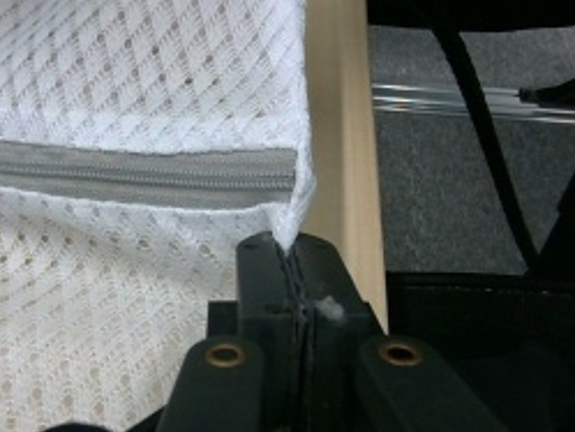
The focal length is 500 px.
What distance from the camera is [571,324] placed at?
27.8 cm

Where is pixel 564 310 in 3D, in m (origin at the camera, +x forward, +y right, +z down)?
(0.282, 0.149, 0.052)

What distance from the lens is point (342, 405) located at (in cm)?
7.8

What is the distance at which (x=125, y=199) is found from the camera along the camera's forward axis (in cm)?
13.3

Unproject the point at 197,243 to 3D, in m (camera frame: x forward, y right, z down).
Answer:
(0.132, -0.024, 0.007)

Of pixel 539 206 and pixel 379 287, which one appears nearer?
pixel 379 287

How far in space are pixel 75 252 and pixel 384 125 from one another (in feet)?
3.489

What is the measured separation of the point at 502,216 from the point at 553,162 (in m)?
0.203

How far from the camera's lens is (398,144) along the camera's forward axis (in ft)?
3.655

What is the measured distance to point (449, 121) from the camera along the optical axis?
1.172 m

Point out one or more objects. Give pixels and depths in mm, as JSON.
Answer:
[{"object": "grey zip", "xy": [31, 169], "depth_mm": 141}]

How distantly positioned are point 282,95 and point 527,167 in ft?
3.557

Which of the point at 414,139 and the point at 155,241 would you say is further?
the point at 414,139

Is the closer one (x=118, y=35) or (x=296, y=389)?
(x=296, y=389)

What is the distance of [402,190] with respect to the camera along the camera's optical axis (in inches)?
40.87

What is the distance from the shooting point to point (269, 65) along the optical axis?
14.4 cm

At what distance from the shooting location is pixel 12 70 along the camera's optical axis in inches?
6.22

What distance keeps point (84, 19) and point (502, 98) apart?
122.1 cm
